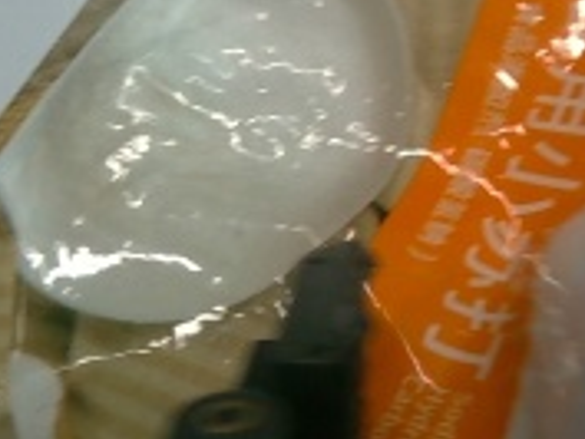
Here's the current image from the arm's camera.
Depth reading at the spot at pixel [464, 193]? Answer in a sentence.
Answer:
The spot at pixel [464, 193] is at a depth of 116 mm.
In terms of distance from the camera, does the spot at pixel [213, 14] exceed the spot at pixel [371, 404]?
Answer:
Yep.
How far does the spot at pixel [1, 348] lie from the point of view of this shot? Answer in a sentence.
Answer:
The spot at pixel [1, 348] sits 143 mm from the camera.
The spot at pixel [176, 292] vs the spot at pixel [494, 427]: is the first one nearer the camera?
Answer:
Nope.
